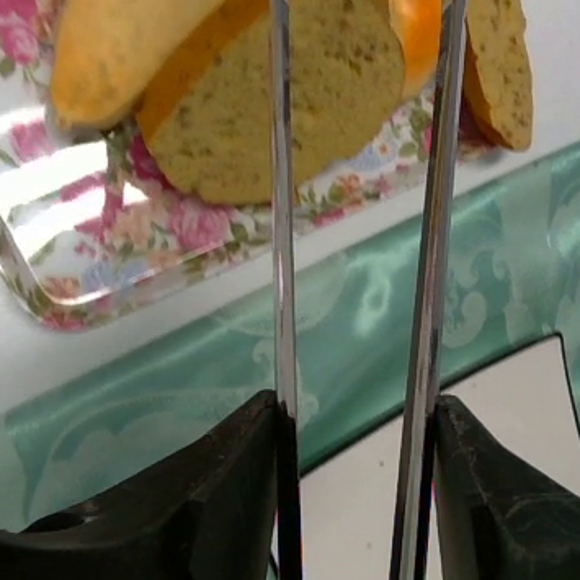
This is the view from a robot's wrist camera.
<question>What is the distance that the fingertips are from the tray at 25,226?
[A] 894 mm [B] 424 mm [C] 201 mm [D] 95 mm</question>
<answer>C</answer>
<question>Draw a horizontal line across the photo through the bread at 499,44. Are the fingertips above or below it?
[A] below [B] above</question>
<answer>A</answer>
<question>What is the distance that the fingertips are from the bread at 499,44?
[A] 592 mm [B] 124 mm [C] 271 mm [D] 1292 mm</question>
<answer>C</answer>
